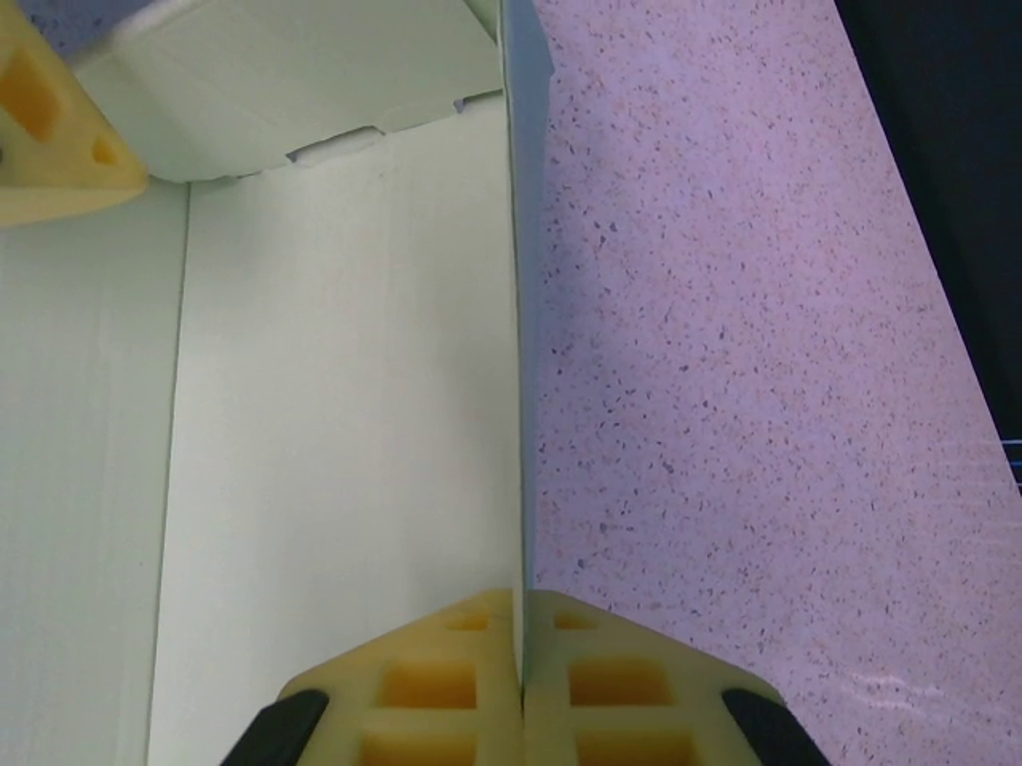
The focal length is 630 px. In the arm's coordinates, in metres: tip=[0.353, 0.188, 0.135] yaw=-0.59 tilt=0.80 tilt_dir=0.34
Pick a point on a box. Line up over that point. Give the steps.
Box: pixel (267, 414)
Spot straight below the gripper: (433, 590)
Offset right in the image ≈ -0.026 m
Offset up in the image ≈ 0.037 m
Image right, in the arm's axes = (cos(yaw), sin(yaw)) = (cos(-0.59), sin(-0.59)) = (0.831, -0.556)
Image up, in the arm's axes = (-sin(yaw), cos(yaw)) = (0.556, 0.831)
Move = offset right · image right + offset up · image up = -0.026 · (0.831, -0.556) + 0.037 · (0.556, 0.831) = (-0.001, 0.045) m
Target = tip + move = (0.353, 0.188) + (-0.001, 0.045) = (0.352, 0.233) m
Length of the move = √((-0.001)² + 0.045²) = 0.045 m
Lined up already (within 0.02 m)? 0.045 ≥ 0.02, so no
